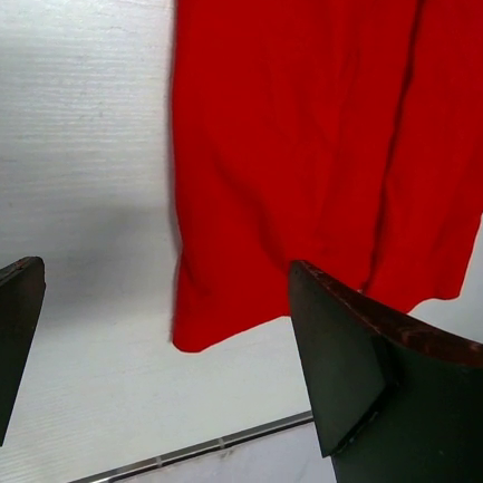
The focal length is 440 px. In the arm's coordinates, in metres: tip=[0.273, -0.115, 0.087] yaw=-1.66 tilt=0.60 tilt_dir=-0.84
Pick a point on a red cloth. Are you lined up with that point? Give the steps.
Red cloth: pixel (349, 80)
Where the gripper would land if lowered straight down: (102, 190)
Gap right in the image: about 0.142 m
Gap up in the image: about 0.043 m
Image right, in the arm's axes = (cos(yaw), sin(yaw)) = (cos(-1.66), sin(-1.66)) = (-0.089, -0.996)
Image up, in the arm's axes = (-sin(yaw), cos(yaw)) = (0.996, -0.089)
Move = gap right * image right + gap up * image up = 0.142 * (-0.089, -0.996) + 0.043 * (0.996, -0.089) = (0.030, -0.145) m
Goal = tip + move = (0.273, -0.115) + (0.030, -0.145) = (0.303, -0.260) m
Length of the move = sqrt(0.030^2 + (-0.145)^2) = 0.148 m
Lined up (within 0.02 m)? 0.148 >= 0.02, so no
